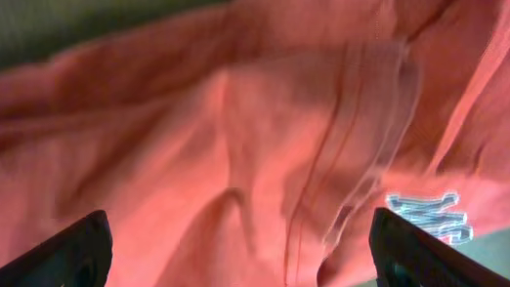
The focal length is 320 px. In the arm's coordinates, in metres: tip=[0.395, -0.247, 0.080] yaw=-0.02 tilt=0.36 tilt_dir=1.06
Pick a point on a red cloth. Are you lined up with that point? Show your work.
Red cloth: at (217, 124)
Where the gripper would land: (217, 161)
Gap right in the image ≈ 0.000 m
Gap up in the image ≈ 0.019 m
Image right, in the arm's axes = (cos(yaw), sin(yaw)) = (cos(-0.02), sin(-0.02)) = (1.000, -0.020)
Image up, in the arm's axes = (-sin(yaw), cos(yaw)) = (0.020, 1.000)
Move = gap right × image right + gap up × image up = 0.000 × (1.000, -0.020) + 0.019 × (0.020, 1.000) = (0.000, 0.019) m
Target = tip + move = (0.395, -0.247) + (0.000, 0.019) = (0.395, -0.228) m
Distance to move = √(0.000² + 0.019²) = 0.019 m
Lined up (within 0.02 m)? 0.019 < 0.02, so yes
